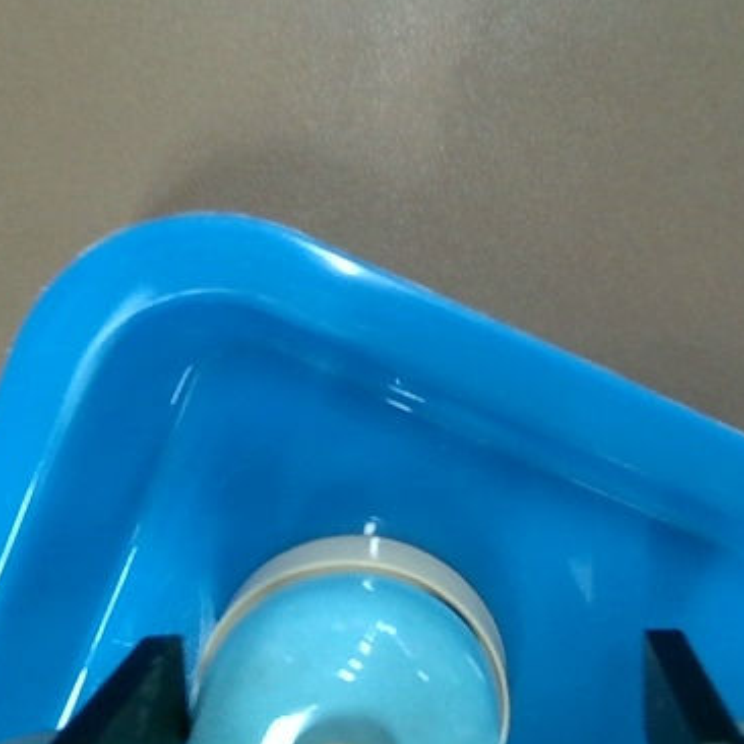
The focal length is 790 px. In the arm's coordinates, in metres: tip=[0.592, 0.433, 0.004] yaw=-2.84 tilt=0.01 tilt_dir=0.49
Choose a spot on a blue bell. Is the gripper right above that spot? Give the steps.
Blue bell: at (356, 684)
Spot straight below the gripper: (414, 647)
Error right in the image ≈ -0.008 m
Error up in the image ≈ 0.008 m (as if seen from straight overhead; perspective puts the point's pixel below the landing spot)
Image right, in the arm's axes = (cos(yaw), sin(yaw)) = (cos(-2.84), sin(-2.84)) = (-0.955, -0.297)
Image up, in the arm's axes = (-sin(yaw), cos(yaw)) = (0.297, -0.955)
Move = error right × image right + error up × image up = -0.008 × (-0.955, -0.297) + 0.008 × (0.297, -0.955) = (0.010, -0.005) m
New position = tip + move = (0.592, 0.433) + (0.010, -0.005) = (0.602, 0.428) m
Distance to move = √(0.010² + (-0.005)²) = 0.011 m
Lined up (within 0.02 m)? 0.011 < 0.02, so yes
